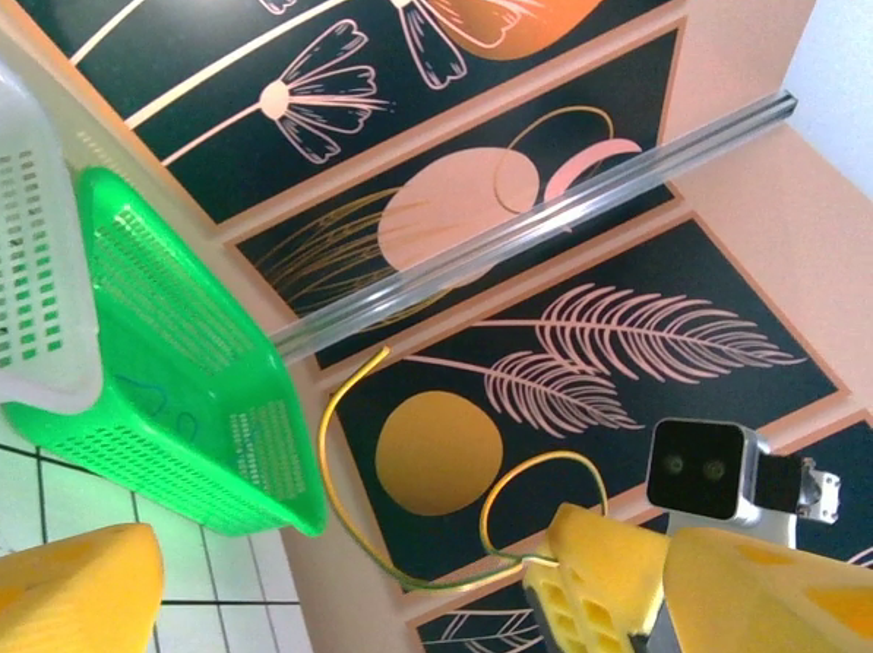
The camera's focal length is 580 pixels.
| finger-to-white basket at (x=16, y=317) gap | 13.1 in. |
